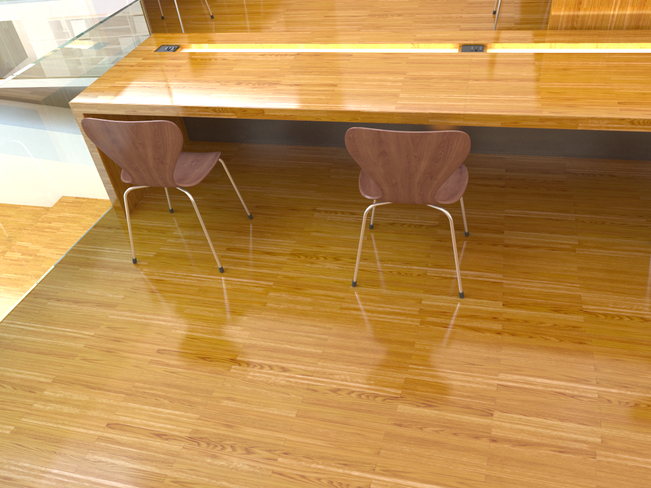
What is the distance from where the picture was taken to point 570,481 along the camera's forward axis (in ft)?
5.08

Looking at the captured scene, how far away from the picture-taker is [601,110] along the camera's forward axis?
186 centimetres

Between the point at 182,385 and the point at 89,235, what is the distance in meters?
1.07

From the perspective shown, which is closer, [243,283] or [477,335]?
[477,335]

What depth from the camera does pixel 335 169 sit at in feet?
9.34

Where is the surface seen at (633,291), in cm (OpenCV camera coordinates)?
(112, 17, 204)

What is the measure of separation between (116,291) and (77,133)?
750 millimetres

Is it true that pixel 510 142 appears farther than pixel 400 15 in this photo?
No

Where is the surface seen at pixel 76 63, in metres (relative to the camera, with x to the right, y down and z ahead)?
(-1.08, -0.78, 2.44)

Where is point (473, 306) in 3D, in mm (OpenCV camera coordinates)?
(541, 229, 2064)

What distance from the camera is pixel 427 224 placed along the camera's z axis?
2.45 metres

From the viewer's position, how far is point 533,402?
1743 mm

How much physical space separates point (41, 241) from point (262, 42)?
1.32 metres

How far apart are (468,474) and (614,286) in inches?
37.6

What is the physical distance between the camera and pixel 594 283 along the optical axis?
2.09 meters

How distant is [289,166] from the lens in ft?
9.57

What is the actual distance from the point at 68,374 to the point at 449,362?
4.39 feet

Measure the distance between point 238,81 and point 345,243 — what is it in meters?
0.80

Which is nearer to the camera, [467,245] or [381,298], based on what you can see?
[381,298]

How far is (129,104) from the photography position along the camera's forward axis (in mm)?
2256

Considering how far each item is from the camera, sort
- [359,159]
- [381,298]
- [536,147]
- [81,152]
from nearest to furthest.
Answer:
[359,159] < [381,298] < [81,152] < [536,147]

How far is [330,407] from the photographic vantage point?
1801 mm

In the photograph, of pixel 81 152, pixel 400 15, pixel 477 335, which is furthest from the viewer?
pixel 400 15
